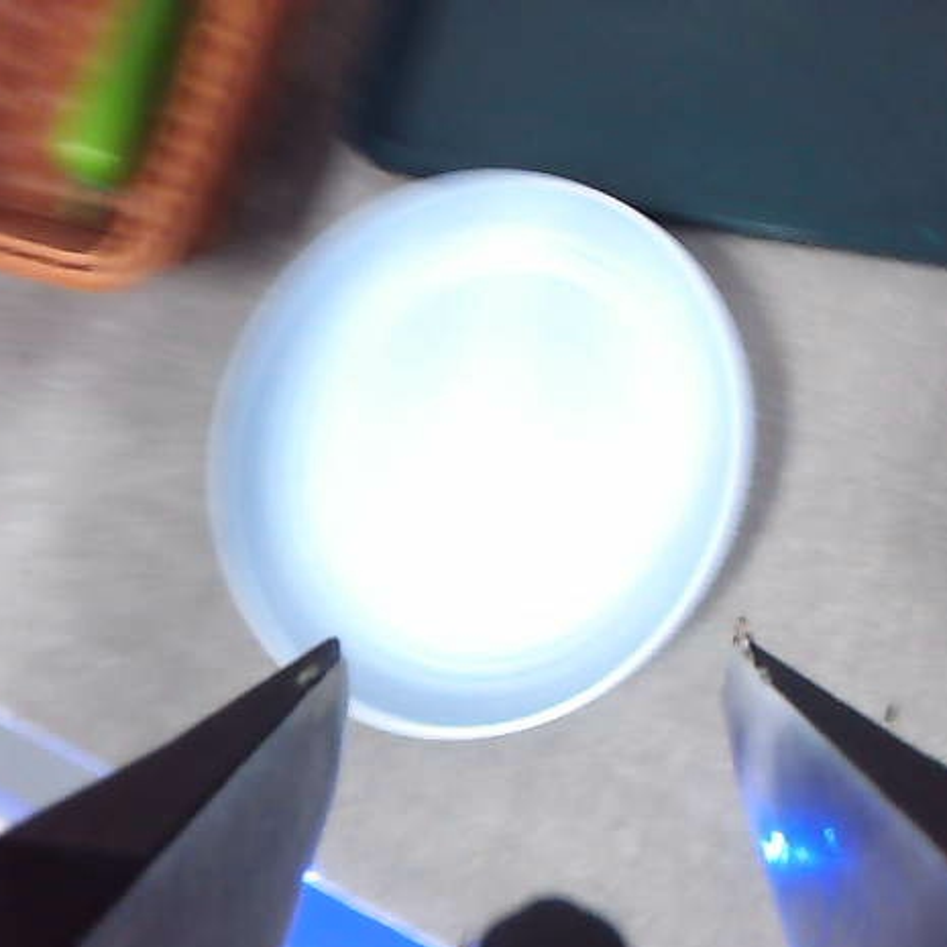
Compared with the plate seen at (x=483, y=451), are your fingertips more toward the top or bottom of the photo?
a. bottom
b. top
a
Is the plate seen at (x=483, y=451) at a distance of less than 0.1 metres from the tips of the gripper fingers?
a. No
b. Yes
a
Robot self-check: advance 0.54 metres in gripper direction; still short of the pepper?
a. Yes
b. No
b
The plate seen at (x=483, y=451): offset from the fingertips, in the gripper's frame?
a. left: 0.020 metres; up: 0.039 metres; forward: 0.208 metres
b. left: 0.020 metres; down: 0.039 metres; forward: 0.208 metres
b
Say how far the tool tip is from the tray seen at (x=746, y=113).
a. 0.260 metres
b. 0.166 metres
a
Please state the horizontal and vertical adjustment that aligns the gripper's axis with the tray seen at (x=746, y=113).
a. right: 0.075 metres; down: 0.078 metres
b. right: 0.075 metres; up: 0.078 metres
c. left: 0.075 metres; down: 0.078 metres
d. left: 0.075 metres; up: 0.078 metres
b
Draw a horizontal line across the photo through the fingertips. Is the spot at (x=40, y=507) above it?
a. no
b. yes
b
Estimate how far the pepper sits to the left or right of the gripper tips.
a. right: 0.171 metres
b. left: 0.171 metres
b
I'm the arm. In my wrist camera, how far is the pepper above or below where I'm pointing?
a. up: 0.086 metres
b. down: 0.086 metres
a
